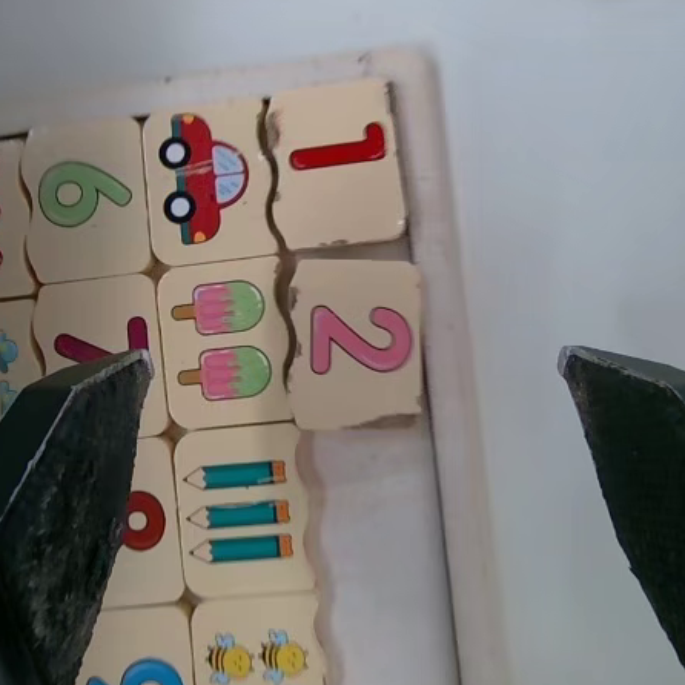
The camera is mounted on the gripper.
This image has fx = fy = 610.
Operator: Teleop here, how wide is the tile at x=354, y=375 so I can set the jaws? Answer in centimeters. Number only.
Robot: 2.6
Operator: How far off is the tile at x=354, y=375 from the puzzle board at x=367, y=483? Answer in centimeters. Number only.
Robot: 2.4
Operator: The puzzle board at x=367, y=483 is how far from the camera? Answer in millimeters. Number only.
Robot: 131
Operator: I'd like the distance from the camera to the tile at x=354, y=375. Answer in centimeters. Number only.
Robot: 12.9
